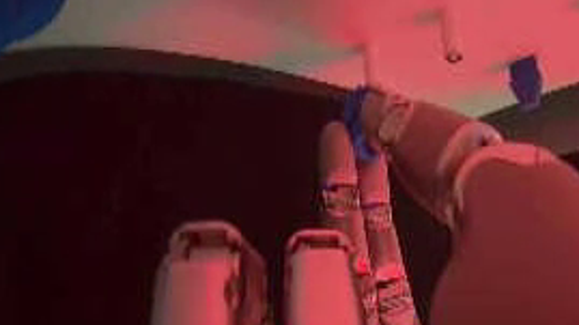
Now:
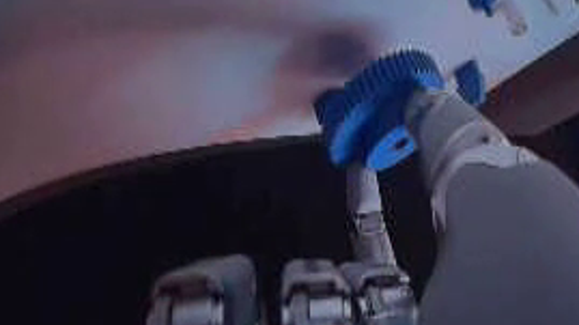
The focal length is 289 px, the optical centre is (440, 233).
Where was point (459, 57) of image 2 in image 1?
[518, 49]
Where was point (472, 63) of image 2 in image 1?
[529, 60]
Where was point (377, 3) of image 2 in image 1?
out of view
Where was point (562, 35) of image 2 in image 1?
out of view
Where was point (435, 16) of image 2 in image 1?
out of view
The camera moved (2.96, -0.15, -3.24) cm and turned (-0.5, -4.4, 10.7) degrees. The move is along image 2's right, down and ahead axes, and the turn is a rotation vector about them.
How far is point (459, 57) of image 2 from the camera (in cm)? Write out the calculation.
Match in image 1: (518, 49)
Lens distortion: too large to triangulate
Depth by eye ≈ 18.0 cm
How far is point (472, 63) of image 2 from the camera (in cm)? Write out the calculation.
Match in image 1: (529, 60)
Lens distortion: too large to triangulate
Depth by eye ≈ 19.1 cm
